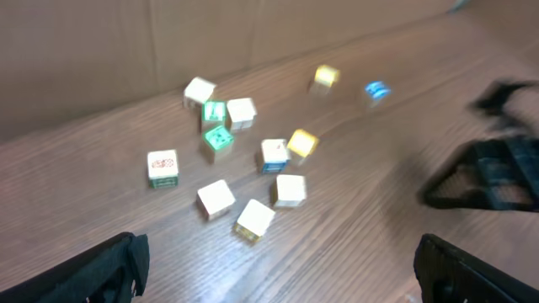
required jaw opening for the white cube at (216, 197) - 3.5 centimeters
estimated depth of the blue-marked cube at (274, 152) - 34.8 centimeters
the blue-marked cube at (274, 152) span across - 3.7 centimeters
